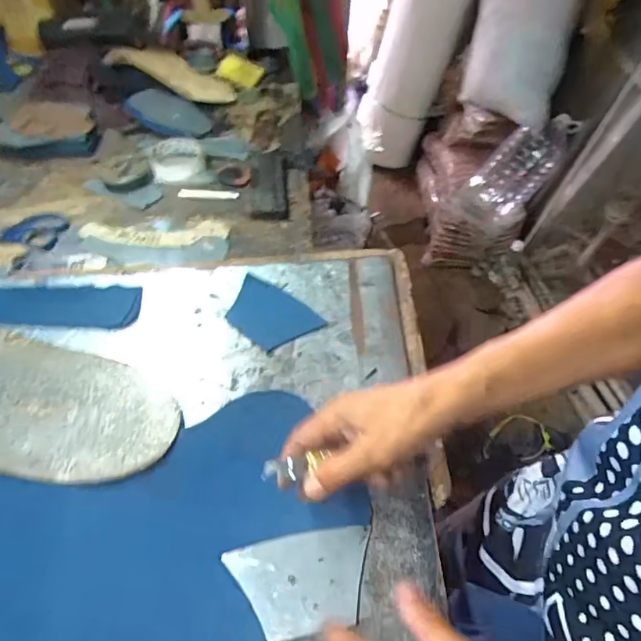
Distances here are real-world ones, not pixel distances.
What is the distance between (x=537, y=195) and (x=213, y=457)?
1607 millimetres

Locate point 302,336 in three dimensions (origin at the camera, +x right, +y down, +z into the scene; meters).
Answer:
(-0.020, 0.018, 0.547)

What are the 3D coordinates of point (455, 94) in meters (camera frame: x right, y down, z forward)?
(0.555, -0.931, 2.024)

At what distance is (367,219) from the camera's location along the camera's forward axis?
1055mm

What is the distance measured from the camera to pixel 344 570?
407mm

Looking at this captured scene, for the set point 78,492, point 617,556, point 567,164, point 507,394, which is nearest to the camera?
point 617,556

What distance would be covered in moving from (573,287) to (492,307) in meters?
0.276

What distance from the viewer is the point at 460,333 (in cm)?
168.2

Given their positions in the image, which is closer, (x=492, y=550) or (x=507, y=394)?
(x=507, y=394)

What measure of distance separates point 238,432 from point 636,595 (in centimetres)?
33.0

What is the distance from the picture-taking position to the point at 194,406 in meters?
0.498

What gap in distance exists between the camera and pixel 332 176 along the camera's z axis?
4.002 feet

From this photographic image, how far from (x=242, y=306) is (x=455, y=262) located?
4.575 ft

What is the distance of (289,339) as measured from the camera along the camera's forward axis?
0.547m

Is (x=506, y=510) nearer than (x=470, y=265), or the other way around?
(x=506, y=510)

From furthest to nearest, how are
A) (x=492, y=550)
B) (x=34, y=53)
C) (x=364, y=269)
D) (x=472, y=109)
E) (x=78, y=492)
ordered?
(x=472, y=109), (x=34, y=53), (x=364, y=269), (x=492, y=550), (x=78, y=492)

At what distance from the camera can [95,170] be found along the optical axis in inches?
31.86

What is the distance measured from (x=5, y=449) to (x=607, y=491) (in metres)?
0.501

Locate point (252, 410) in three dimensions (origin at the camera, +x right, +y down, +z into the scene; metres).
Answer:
(-0.068, 0.089, 0.492)

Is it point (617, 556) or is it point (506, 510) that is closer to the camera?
point (617, 556)

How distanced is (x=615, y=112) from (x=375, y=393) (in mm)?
1586

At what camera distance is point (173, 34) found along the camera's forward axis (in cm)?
101.7

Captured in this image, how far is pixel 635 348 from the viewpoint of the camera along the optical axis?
35.5 cm
